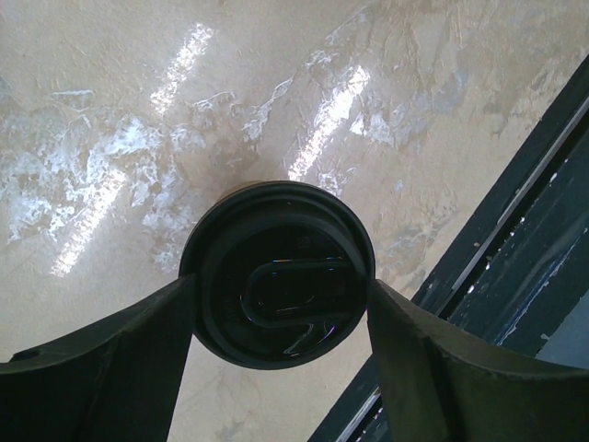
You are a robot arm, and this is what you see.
The distance between the lens and the point at (524, 139) is 281 millimetres.
By my estimate, the point at (251, 205) is 147 millimetres from the camera.
The camera's distance to the point at (123, 380) comes out to 83 millimetres.
Looking through the camera, the point at (276, 231) is about 144 millimetres away.
The camera sees the point at (213, 21) at a depth of 208 millimetres.
The picture puts the point at (331, 267) at a depth of 149 millimetres.
